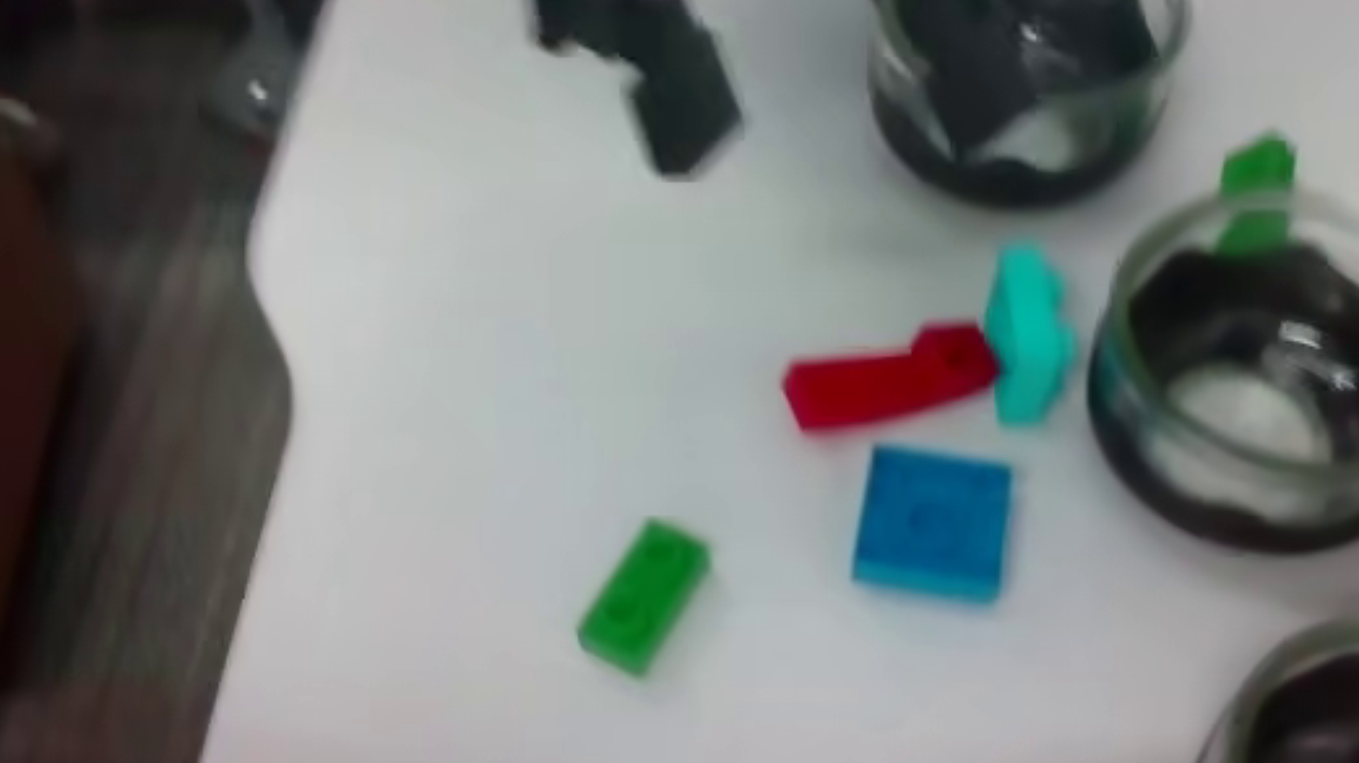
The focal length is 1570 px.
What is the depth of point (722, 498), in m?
0.369
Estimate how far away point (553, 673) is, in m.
0.344
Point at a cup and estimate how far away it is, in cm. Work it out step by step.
Location: (1290, 365)
Opposite edges: (1265, 194), (1341, 543)
Size in pixels = sqrt((1341 - 1265)^2 + (543 - 194)^2) = 357 px
Actual size: about 7.9 cm
Depth = focal length * actual size / size in pixels = 1570 * 7.9 / 357 = 34.7 cm
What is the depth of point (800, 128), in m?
0.439
